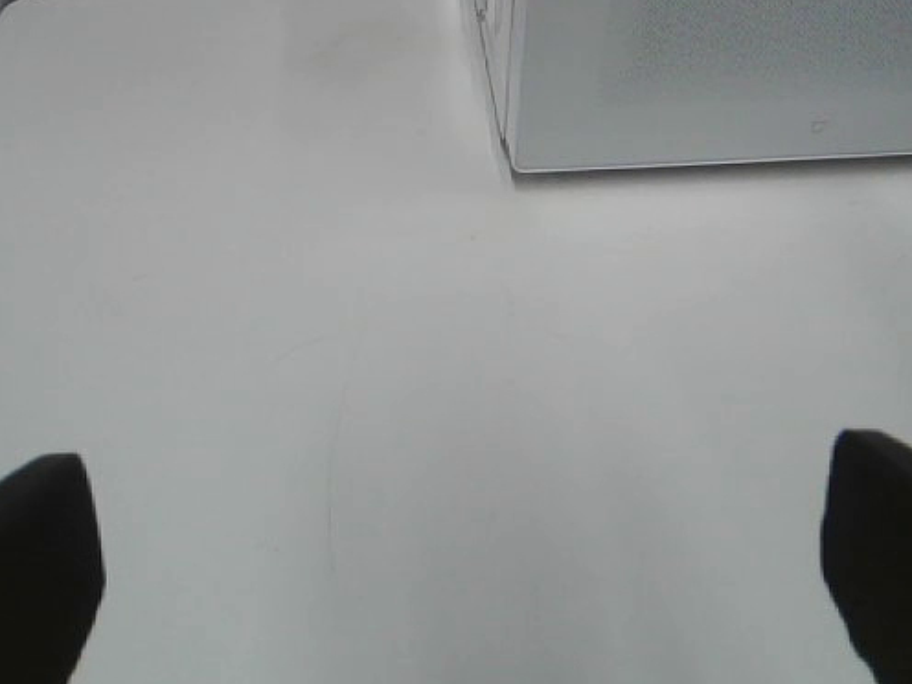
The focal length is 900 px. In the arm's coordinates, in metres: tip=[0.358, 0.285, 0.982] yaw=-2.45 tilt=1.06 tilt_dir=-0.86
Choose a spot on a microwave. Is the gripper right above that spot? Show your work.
Microwave: at (703, 11)
Going straight down, the gripper lands: below the picture
Error right in the picture ~ 0.128 m
Error up in the picture ~ 0.346 m
Picture right, in the arm's axes = (cos(yaw), sin(yaw)) = (cos(-2.45), sin(-2.45)) = (-0.770, -0.638)
Picture up, in the arm's axes = (-sin(yaw), cos(yaw)) = (0.638, -0.770)
Move = error right * picture right + error up * picture up = 0.128 * (-0.770, -0.638) + 0.346 * (0.638, -0.770) = (0.122, -0.348) m
Goal = tip + move = (0.358, 0.285) + (0.122, -0.348) = (0.480, -0.063) m
Length of the move = sqrt(0.122**2 + (-0.348)**2) = 0.369 m
Lined up (within 0.02 m)? 0.369 >= 0.02, so no
